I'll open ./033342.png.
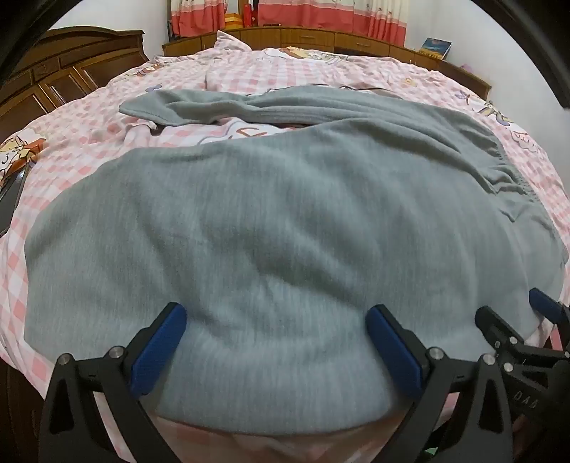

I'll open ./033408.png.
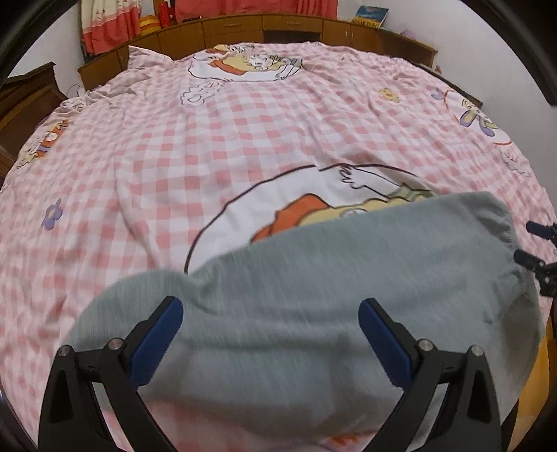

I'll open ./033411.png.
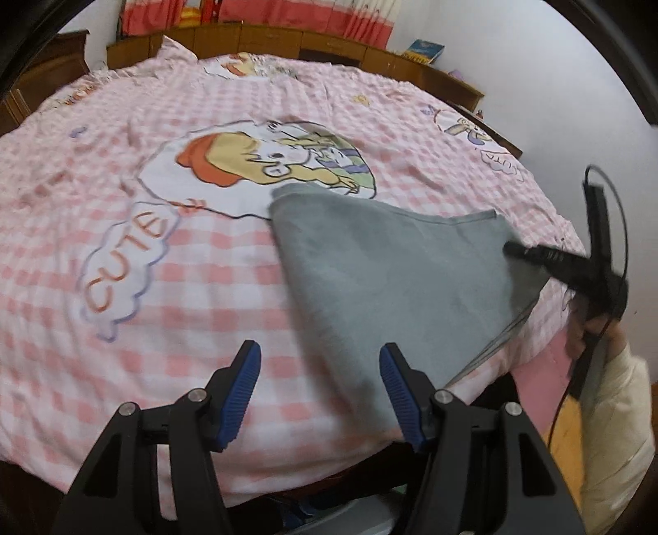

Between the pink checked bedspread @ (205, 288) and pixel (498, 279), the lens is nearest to the pink checked bedspread @ (205, 288).
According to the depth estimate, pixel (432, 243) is 24.3 centimeters from the camera.
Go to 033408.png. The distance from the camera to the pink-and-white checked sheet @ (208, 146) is 24.9 centimeters.
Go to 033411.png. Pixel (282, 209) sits 20.6 centimeters from the camera.
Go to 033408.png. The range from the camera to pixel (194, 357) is 13.6 centimeters.
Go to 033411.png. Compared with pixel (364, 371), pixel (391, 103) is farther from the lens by 42.0 centimeters.
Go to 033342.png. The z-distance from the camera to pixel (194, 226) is 10.5 centimeters.
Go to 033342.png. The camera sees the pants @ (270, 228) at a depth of 10.4 centimeters.
